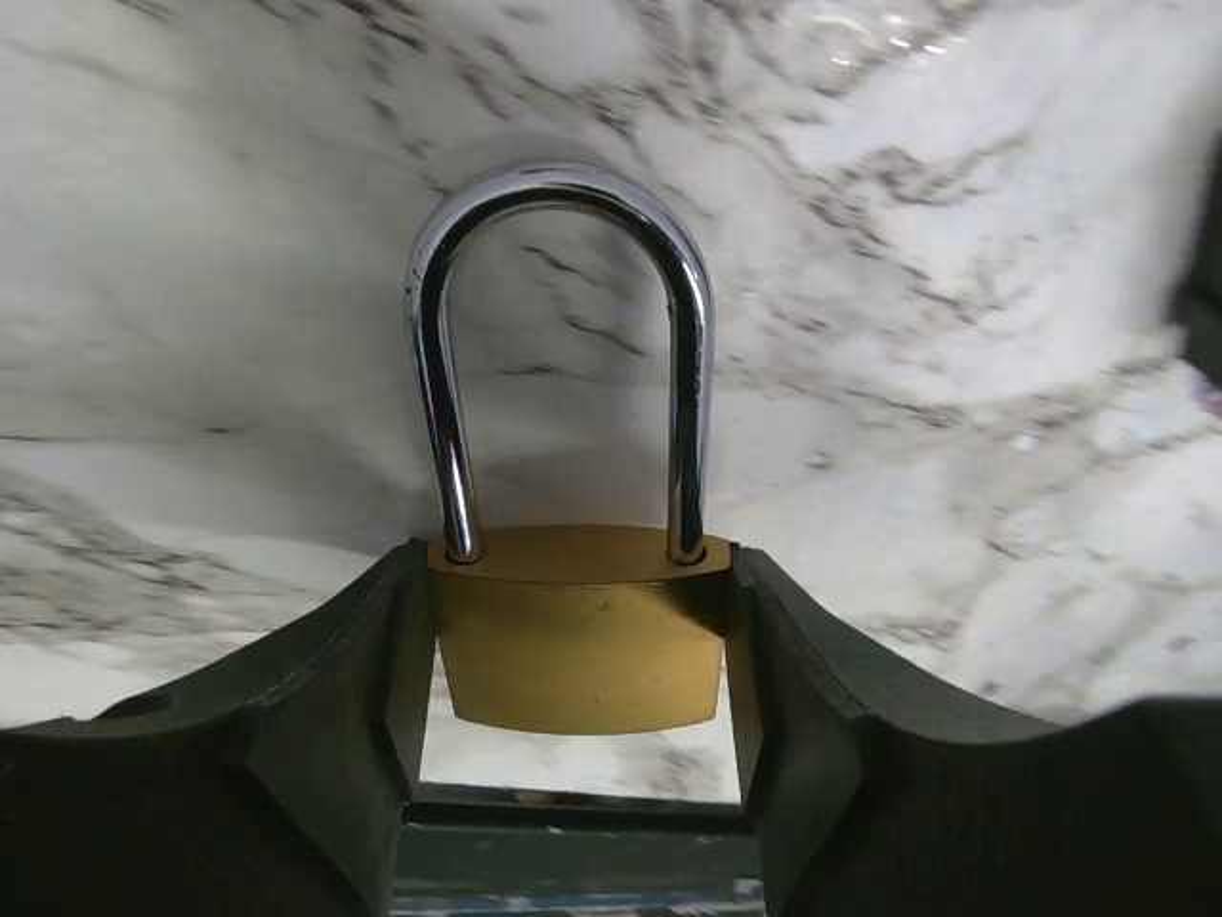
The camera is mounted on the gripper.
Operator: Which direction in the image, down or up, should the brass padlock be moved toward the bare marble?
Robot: up
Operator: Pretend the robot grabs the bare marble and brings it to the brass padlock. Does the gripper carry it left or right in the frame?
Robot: left
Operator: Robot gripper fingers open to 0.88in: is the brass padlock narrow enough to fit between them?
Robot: no
